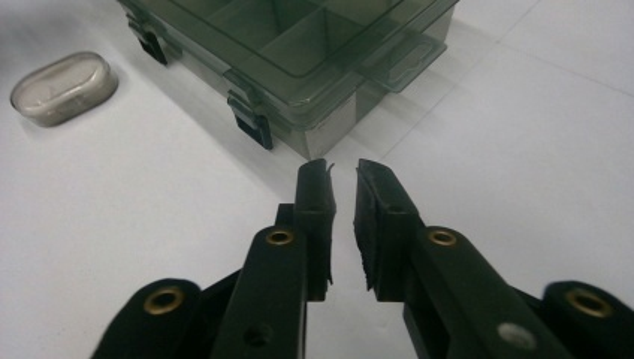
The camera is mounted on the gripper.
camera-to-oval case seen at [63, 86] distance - 21 cm
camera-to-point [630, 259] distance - 13 cm
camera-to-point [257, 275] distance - 6 cm
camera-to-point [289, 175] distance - 18 cm
